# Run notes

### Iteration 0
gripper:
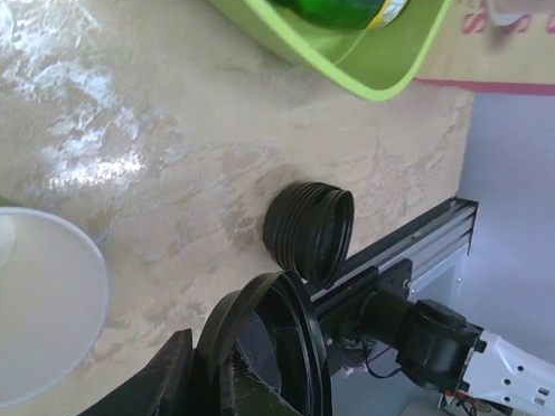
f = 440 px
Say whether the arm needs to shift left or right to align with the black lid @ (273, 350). Right

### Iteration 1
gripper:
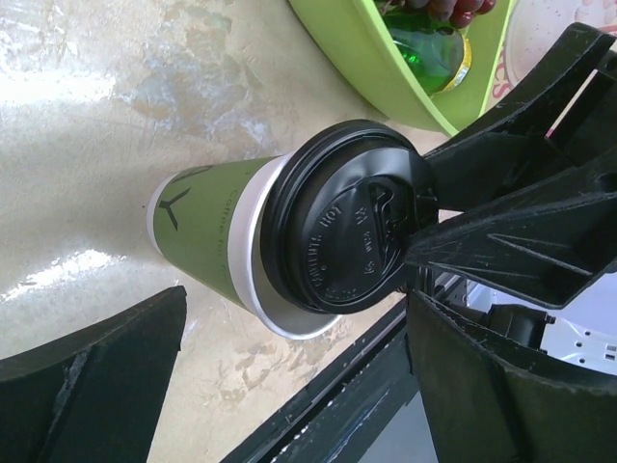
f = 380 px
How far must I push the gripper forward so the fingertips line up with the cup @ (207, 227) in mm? About 28 mm
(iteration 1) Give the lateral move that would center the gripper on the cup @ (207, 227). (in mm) Left by 37 mm
